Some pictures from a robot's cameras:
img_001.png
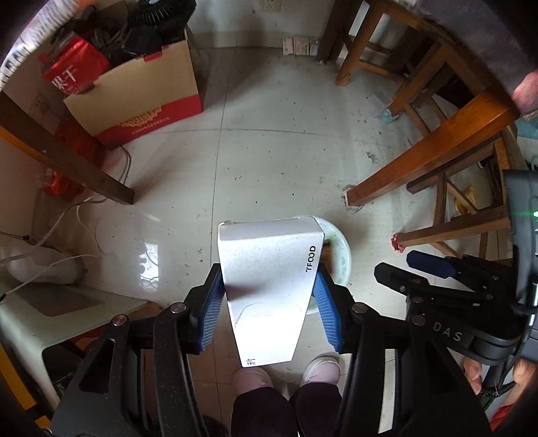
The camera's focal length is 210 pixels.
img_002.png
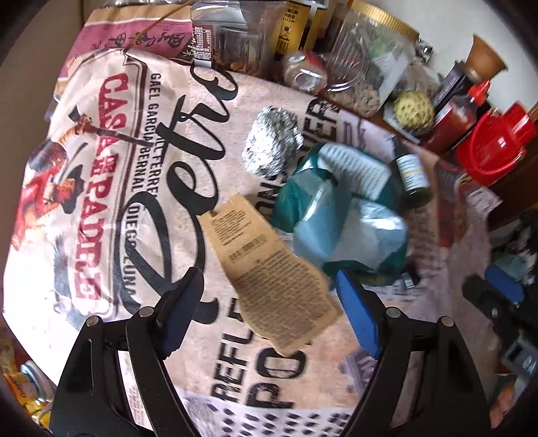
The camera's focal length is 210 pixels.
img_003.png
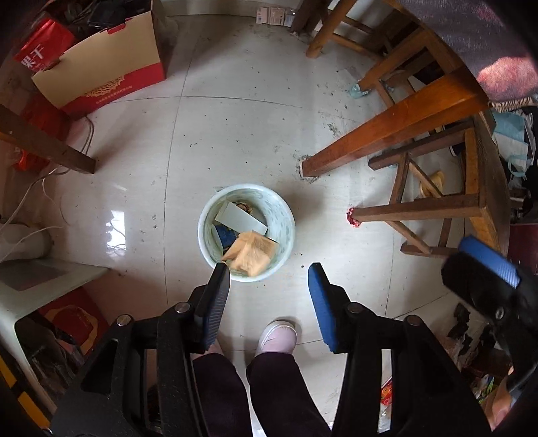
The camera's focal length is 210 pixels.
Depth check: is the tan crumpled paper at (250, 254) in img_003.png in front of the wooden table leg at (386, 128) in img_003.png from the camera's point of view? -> no
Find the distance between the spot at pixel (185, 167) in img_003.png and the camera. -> 517mm
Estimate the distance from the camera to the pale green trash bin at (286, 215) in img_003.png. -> 400mm
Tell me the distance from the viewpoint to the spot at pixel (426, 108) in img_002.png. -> 204mm
